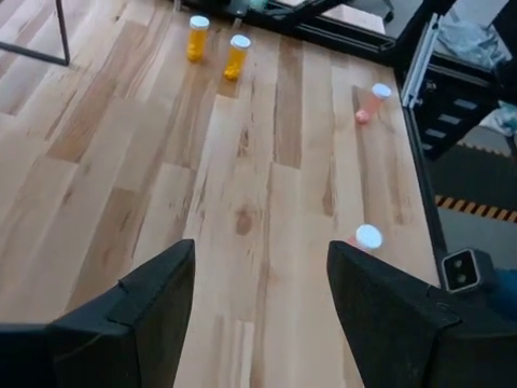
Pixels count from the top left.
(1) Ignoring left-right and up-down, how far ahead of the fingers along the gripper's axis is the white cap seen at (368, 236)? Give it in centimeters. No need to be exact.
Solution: Approximately 23 cm.
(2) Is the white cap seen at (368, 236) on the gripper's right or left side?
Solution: Right.
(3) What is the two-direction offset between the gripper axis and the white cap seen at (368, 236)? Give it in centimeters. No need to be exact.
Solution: Right 13 cm and down 11 cm.
